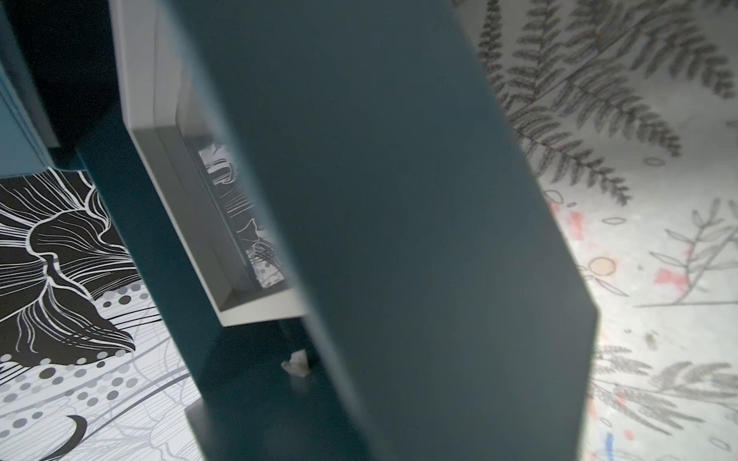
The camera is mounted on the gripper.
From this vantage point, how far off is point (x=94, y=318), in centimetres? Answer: 45.2
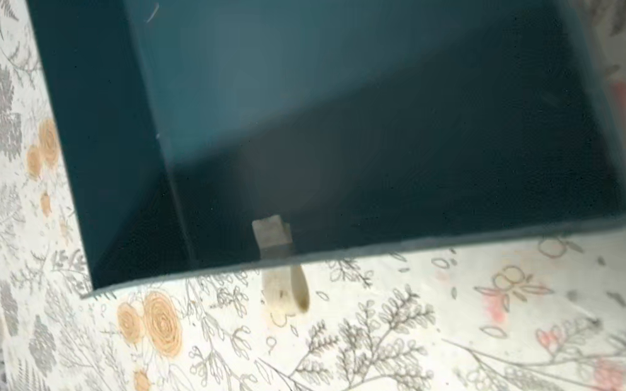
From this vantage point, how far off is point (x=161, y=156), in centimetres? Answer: 21.6
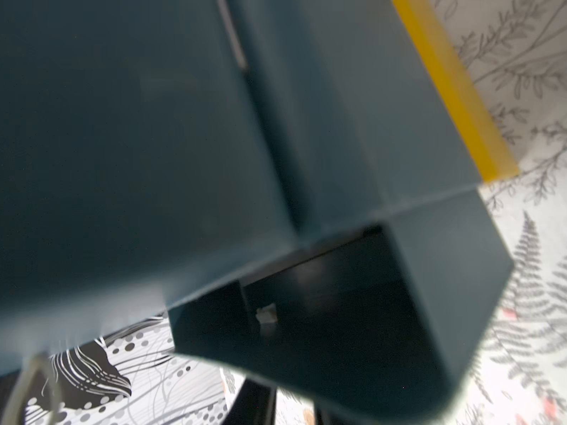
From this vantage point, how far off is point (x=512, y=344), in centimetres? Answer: 12.9
